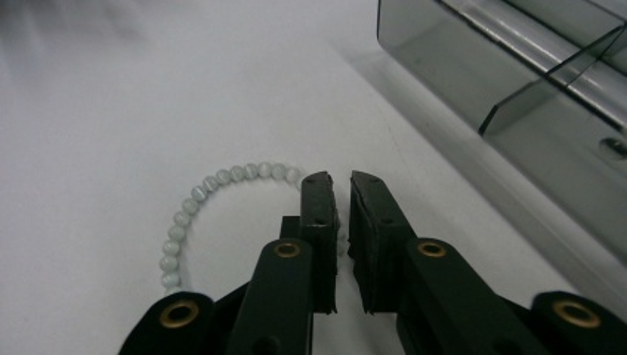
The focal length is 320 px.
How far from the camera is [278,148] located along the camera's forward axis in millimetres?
134

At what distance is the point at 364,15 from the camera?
16.6cm

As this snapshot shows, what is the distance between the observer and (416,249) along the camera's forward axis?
66mm

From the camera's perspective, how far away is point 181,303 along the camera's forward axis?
56 mm

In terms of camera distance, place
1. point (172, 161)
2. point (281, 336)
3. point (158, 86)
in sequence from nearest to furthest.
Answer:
point (281, 336) → point (172, 161) → point (158, 86)

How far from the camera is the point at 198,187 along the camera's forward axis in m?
0.13

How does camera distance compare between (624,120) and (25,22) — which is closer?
(624,120)

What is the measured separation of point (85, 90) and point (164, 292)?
12.9 cm

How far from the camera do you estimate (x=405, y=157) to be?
126 mm

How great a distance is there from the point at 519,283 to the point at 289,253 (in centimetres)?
8.0

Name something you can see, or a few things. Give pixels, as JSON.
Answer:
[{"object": "bracelet", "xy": [222, 179]}]

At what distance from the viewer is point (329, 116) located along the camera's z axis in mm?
139

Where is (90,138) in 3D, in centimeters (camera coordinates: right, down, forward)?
(-10.4, -1.8, 14.9)

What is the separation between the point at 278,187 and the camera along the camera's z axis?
124mm

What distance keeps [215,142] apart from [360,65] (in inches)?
2.97

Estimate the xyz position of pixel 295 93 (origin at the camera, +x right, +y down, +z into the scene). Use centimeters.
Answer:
(-0.8, -3.8, 14.7)

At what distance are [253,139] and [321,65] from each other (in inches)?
1.97

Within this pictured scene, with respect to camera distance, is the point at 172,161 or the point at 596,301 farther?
the point at 172,161
